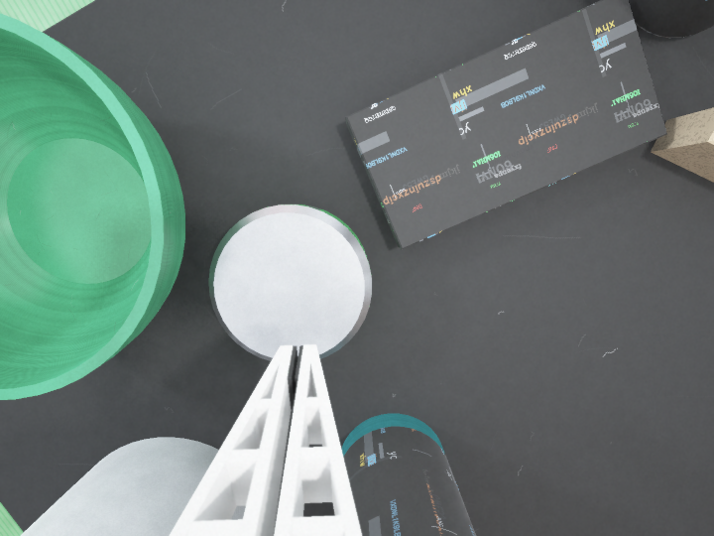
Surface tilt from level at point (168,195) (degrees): 88
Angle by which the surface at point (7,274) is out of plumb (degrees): 48
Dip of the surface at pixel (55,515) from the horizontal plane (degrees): 88
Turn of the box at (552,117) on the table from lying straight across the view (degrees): 24
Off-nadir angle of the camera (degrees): 9
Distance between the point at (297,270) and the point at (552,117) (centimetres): 15
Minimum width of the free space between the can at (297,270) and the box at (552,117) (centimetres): 2
